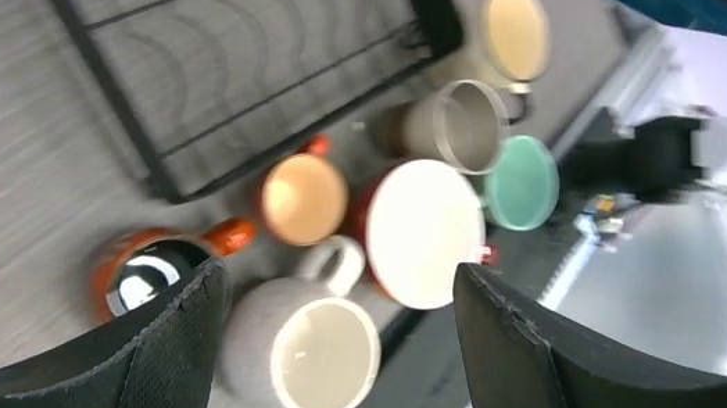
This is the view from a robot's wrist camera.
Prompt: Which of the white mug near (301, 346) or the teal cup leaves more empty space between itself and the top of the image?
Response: the white mug

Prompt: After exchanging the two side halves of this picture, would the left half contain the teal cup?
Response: yes

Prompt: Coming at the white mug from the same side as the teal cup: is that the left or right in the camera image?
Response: right

